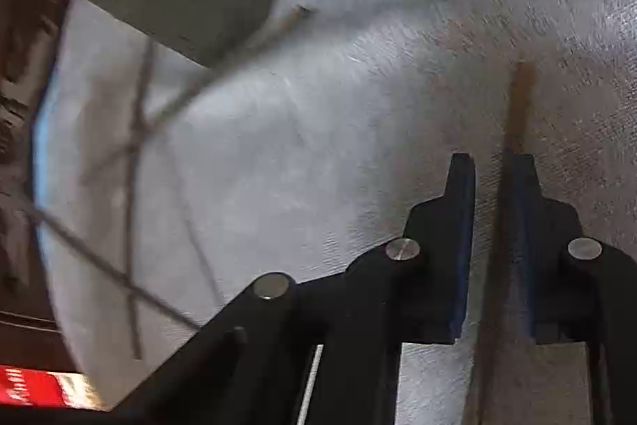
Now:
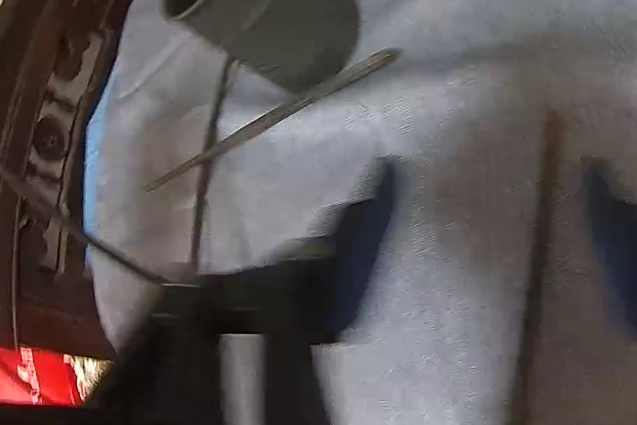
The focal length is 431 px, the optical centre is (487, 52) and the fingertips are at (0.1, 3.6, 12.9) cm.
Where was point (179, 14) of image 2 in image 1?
out of view
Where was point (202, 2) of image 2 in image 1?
out of view
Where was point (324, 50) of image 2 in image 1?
[234, 16]
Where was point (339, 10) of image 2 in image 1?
out of view
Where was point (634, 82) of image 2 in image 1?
[578, 21]
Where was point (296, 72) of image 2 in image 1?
[207, 42]
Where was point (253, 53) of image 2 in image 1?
[158, 24]
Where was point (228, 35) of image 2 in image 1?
[129, 5]
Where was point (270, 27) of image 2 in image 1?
out of view
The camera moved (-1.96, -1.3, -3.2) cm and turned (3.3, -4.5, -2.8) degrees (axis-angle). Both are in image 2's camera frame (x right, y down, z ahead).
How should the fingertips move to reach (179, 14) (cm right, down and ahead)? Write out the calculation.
Match in image 1: out of view, so can't triangulate
Estimated depth ≈ 18.3 cm
Right of the camera ≈ -16.2 cm
Down from the camera ≈ -2.0 cm
From the fingertips = (right, down, depth) - fingertips = (-16.2, -2.0, 18.3) - (0.1, 3.6, 12.9) = (-16.3, -5.6, 5.4) cm
Between the fingers? no
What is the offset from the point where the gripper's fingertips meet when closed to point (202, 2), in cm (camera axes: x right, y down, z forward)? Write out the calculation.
Match in image 1: out of view, so can't triangulate
Estimated depth ≈ 16.9 cm
Right of the camera ≈ -13.4 cm
Down from the camera ≈ -2.4 cm
From the fingertips = (right, down, depth) - fingertips = (-13.4, -2.4, 16.9) - (0.1, 3.6, 12.9) = (-13.5, -6.0, 4.0) cm
Between the fingers? no
